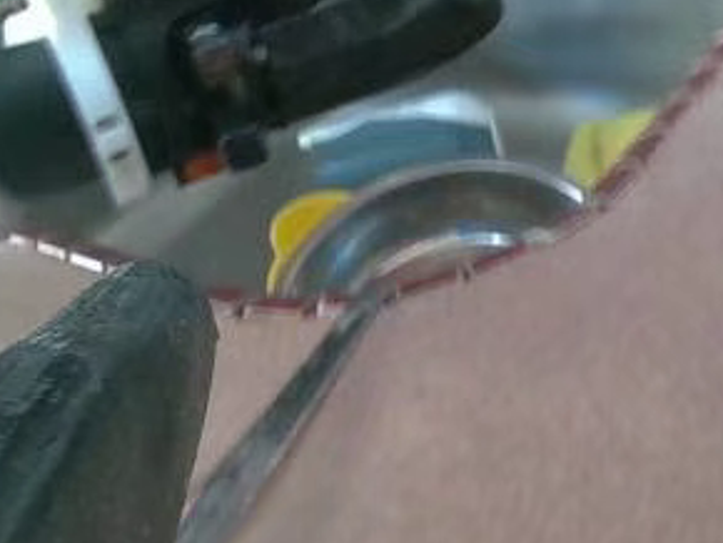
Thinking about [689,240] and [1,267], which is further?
[1,267]

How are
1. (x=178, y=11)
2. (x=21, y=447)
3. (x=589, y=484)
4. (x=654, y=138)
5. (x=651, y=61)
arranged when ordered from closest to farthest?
1. (x=21, y=447)
2. (x=589, y=484)
3. (x=178, y=11)
4. (x=654, y=138)
5. (x=651, y=61)

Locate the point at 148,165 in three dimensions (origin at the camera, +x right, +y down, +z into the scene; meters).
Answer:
(-0.053, -0.027, 0.257)

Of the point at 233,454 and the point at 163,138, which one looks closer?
the point at 233,454

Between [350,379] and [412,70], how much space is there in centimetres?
8.8

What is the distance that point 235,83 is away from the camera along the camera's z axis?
25.5 centimetres

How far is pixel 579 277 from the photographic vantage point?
238 millimetres

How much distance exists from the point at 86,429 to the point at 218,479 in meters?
0.155

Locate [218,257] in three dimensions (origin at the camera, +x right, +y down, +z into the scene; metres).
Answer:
(-0.080, -0.008, 0.575)

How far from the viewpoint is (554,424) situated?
20.5cm

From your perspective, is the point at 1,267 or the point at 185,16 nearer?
the point at 185,16

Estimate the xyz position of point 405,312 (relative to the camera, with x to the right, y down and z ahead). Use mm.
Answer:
(11, 10, 249)

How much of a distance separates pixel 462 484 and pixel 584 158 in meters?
0.340

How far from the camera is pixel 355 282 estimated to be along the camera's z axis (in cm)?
40.5

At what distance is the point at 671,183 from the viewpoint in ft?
0.845

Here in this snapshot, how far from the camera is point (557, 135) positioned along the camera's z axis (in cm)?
55.9

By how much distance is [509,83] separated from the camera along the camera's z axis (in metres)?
0.585

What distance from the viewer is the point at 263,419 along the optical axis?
0.763 ft

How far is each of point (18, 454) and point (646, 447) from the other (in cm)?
14.9

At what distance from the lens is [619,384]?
208mm

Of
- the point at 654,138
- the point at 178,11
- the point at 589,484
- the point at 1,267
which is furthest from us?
the point at 1,267

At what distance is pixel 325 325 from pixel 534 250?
56 mm
